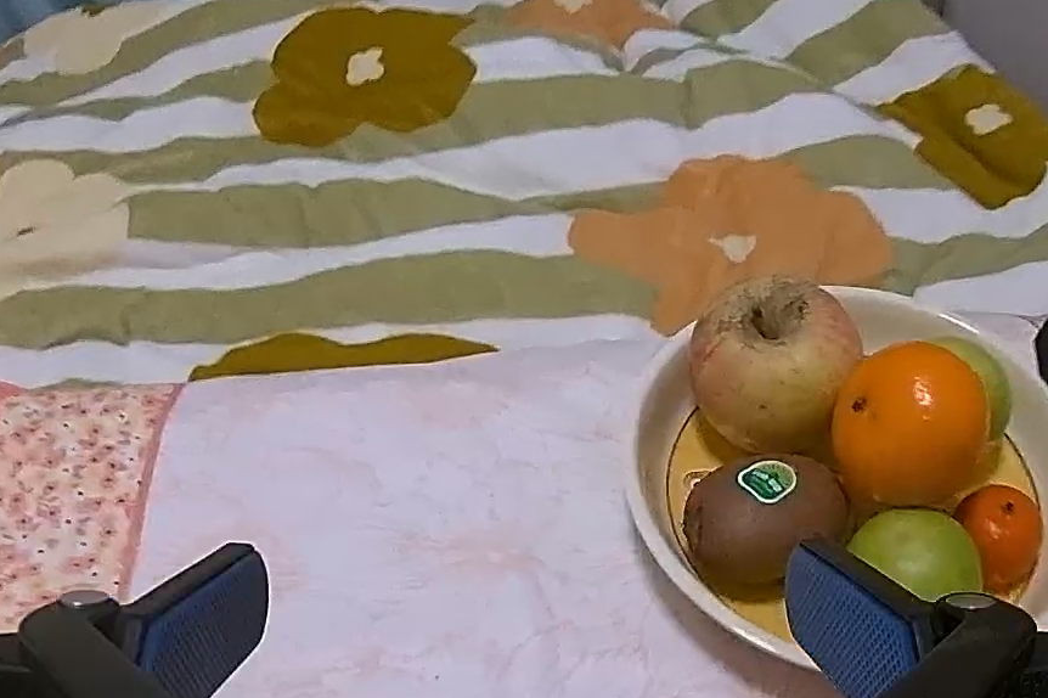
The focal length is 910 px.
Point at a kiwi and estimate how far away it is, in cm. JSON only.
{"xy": [755, 505], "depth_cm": 30.7}
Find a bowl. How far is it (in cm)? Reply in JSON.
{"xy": [666, 445], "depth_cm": 37.1}
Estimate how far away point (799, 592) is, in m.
0.134
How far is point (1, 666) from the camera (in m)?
0.088
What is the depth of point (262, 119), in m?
0.952
